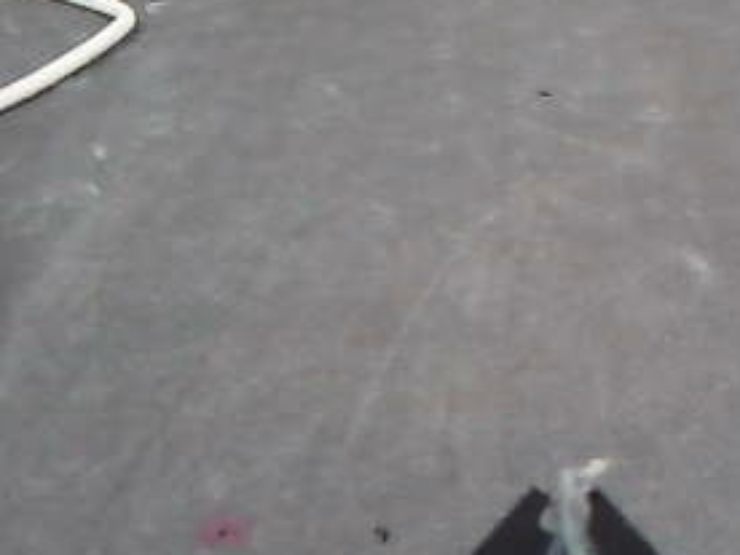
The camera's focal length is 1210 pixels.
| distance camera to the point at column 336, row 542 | 28.7 centimeters |
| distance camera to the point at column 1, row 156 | 45.4 centimeters |
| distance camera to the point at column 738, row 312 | 35.4 centimeters |
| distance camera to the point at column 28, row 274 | 38.9 centimeters |
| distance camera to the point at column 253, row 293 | 37.5 centimeters |
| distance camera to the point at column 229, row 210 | 41.7 centimeters |
